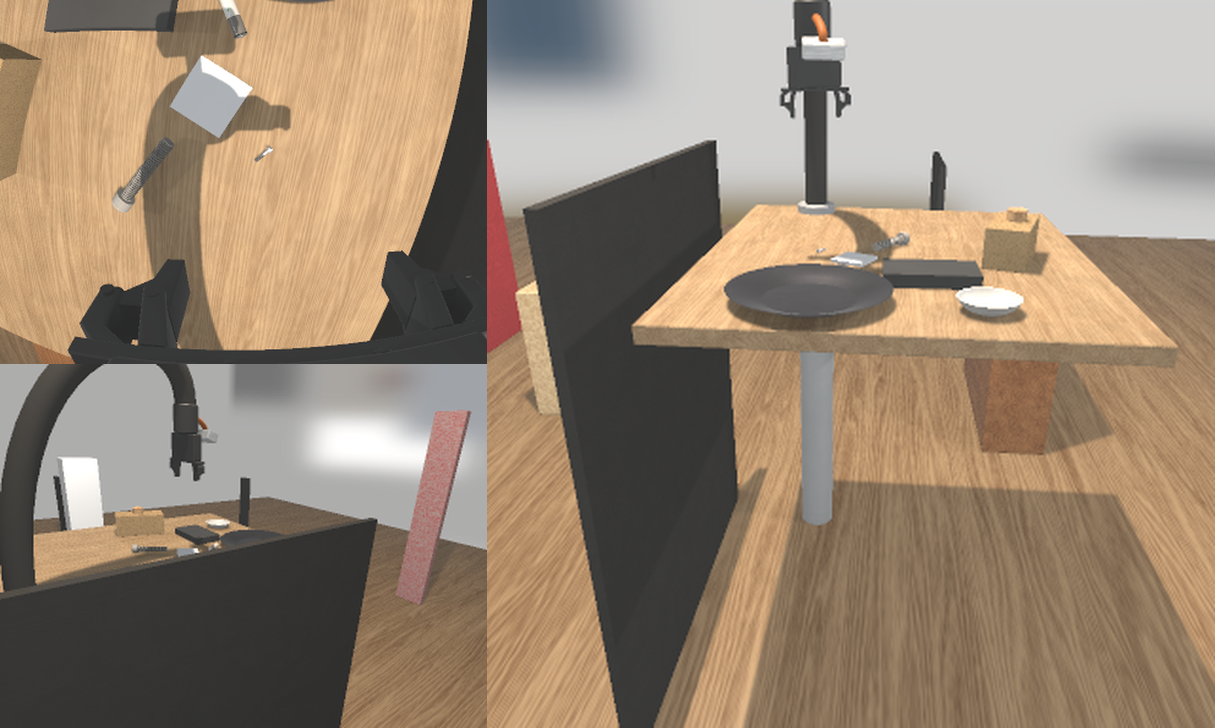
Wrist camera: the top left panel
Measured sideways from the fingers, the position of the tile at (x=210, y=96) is 6cm left.
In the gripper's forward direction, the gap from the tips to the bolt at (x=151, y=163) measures 23cm.
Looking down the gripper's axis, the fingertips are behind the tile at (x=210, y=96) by 24cm.
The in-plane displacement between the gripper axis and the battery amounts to 3cm left and 13cm up.
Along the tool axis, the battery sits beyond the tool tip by 23cm.
